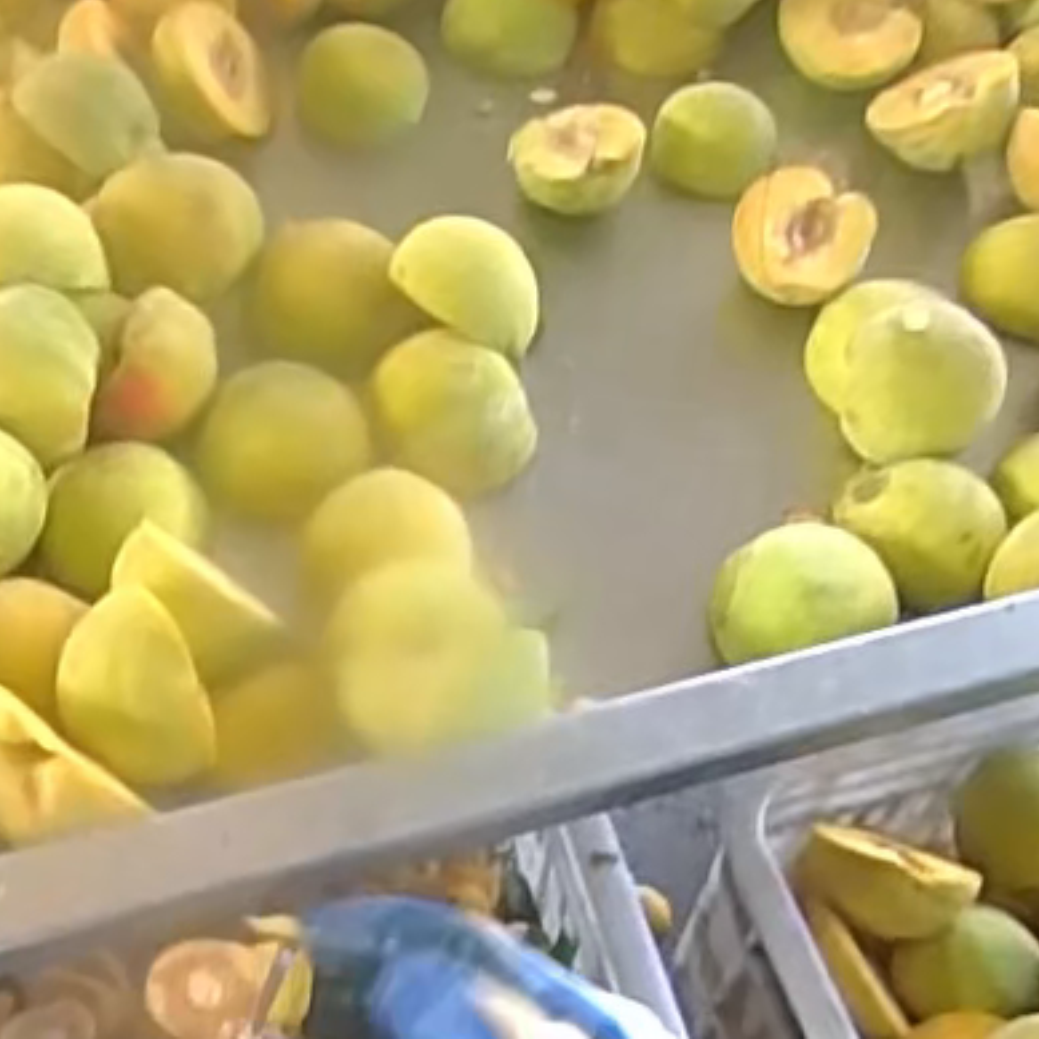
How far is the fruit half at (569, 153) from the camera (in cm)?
61.2
